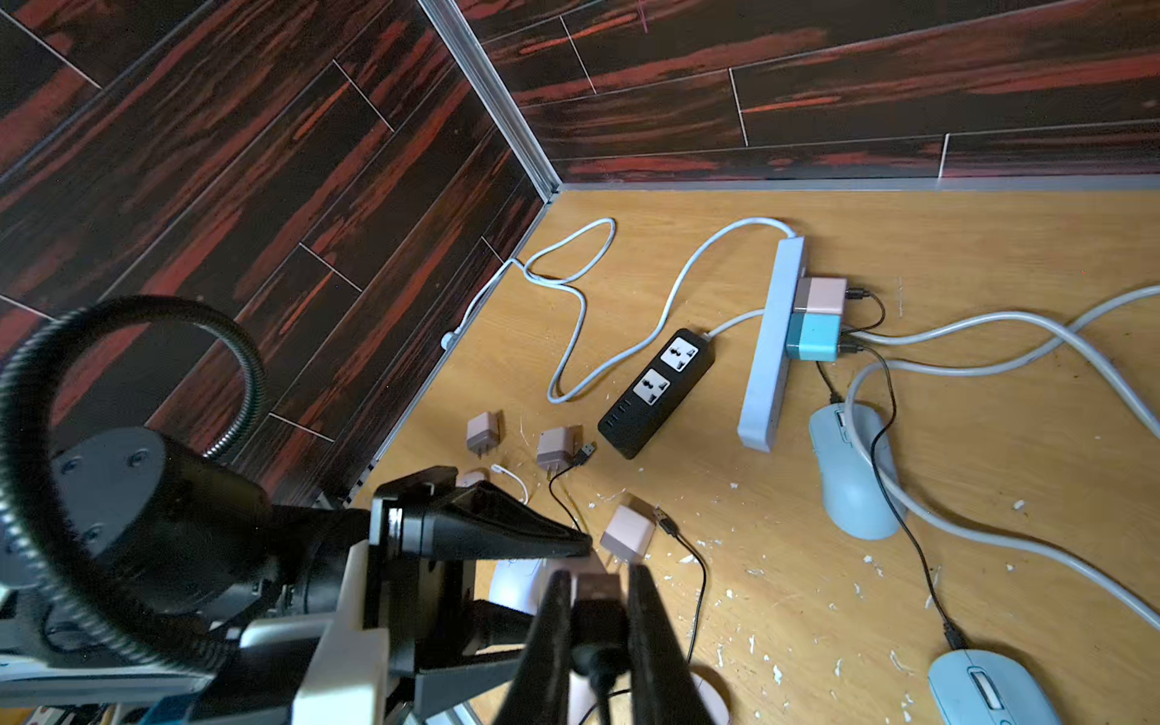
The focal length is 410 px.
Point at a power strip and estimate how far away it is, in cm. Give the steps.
Location: (646, 403)
Endpoints: (612, 444), (703, 337)
Span in pixels = sqrt((703 - 612)^2 + (444 - 337)^2) = 140 px
Actual span: about 15.8 cm
Distance from the camera = focal length * actual span / span in pixels = 410 * 15.8 / 140 = 46.3 cm
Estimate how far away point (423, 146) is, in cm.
71.9
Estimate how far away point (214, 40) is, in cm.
50.6
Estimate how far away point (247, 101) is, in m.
0.540
